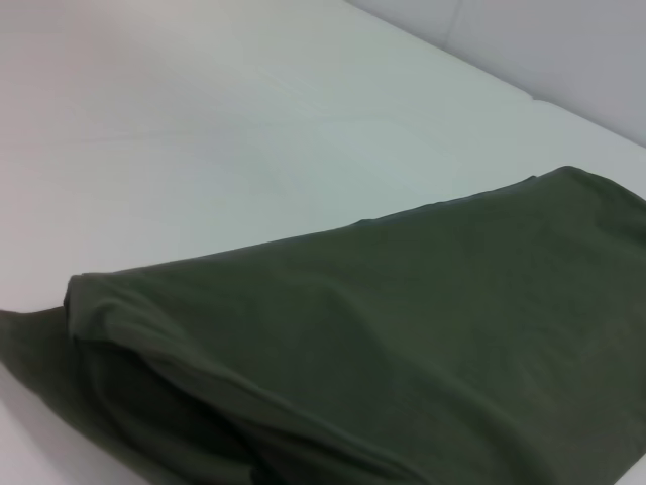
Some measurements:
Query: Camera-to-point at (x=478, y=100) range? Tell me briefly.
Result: The point at (x=478, y=100) sits about 83.6 cm away.
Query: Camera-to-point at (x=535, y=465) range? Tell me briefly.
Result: The point at (x=535, y=465) sits about 28.7 cm away.
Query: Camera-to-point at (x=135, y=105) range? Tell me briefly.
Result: The point at (x=135, y=105) sits about 54.0 cm away.
